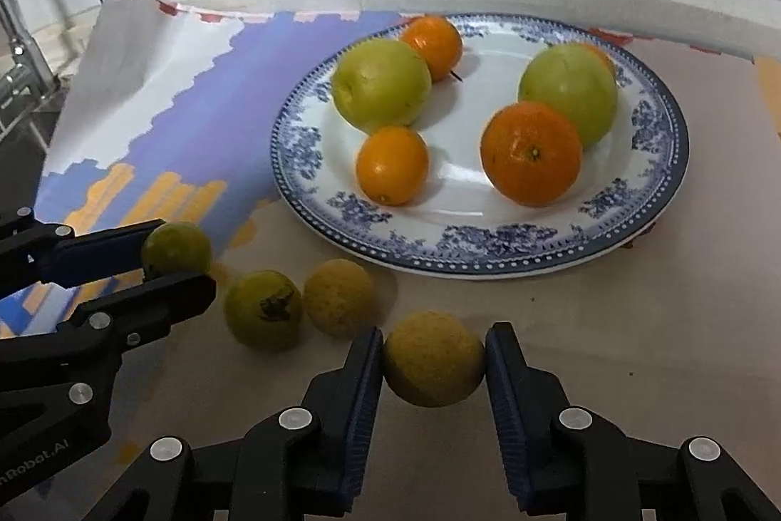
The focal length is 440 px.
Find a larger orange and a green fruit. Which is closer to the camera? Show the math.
Larger orange: at (528, 147), depth: about 16.2 cm
Green fruit: at (382, 82), depth: about 19.6 cm
Compare the depths: 16.2 < 19.6
Closer: larger orange
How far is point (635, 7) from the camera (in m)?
0.258
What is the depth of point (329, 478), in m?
0.064
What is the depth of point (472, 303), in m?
0.159
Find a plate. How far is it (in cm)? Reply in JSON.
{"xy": [461, 227], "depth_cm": 17.3}
